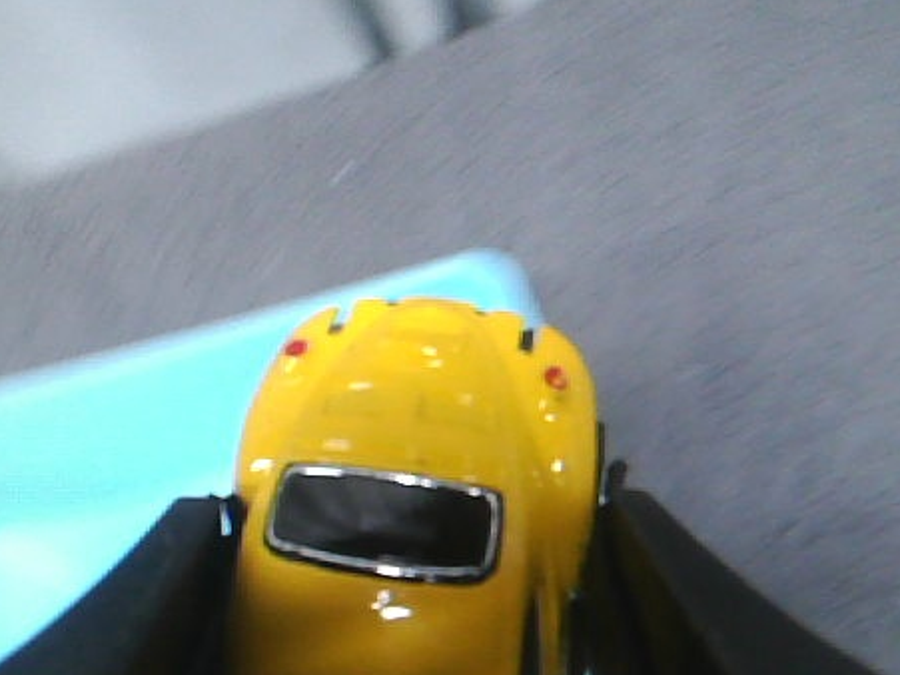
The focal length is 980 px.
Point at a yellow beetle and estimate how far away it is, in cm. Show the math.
Position in the image: (420, 456)
Endpoints: (239, 570), (571, 592)
Apparent size = sqrt((571 - 239)^2 + (592 - 570)^2) = 333 px
Physical size: about 3.9 cm
Distance = focal length * physical size / apparent size = 980 * 3.9 / 333 = 11.5 cm
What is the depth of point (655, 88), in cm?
44.8
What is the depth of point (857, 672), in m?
0.077
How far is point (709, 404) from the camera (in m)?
0.377
